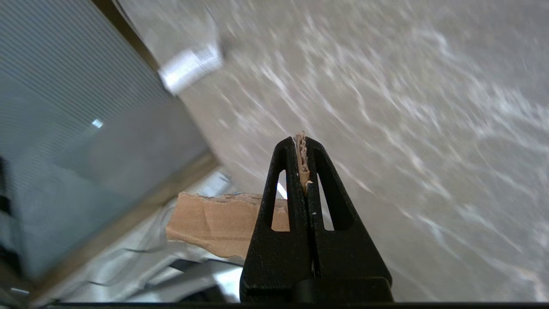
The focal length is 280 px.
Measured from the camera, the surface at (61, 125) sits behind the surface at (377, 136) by 60.2 cm.
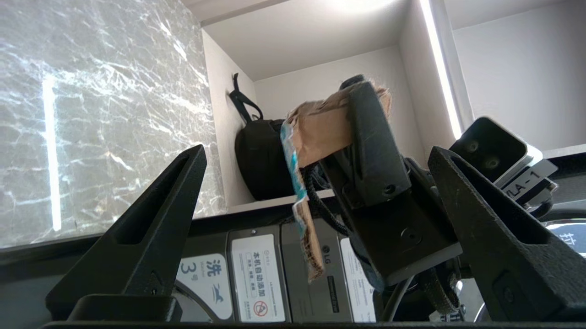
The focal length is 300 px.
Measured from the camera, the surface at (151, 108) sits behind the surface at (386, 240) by 42.9 cm.
